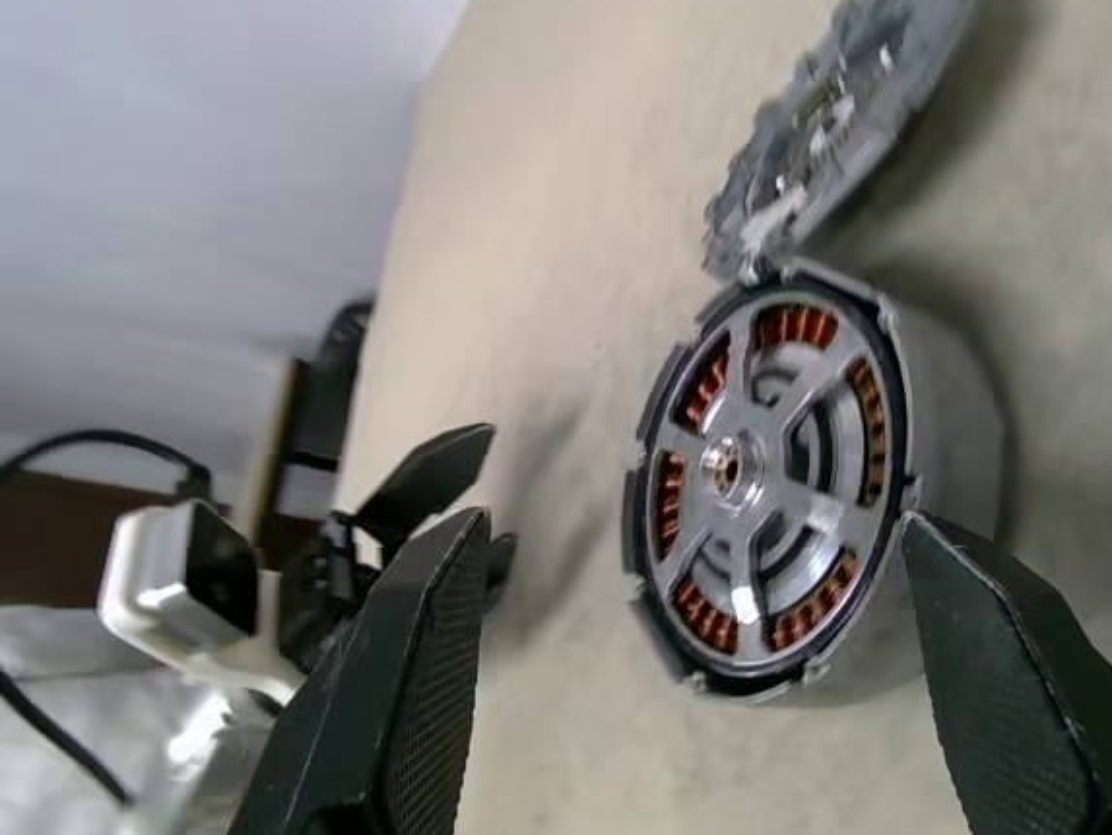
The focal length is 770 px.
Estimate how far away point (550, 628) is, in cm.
25.9
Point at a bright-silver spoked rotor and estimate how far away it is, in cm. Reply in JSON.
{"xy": [769, 486], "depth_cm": 14.5}
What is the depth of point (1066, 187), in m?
0.13
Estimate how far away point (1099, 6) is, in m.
0.13
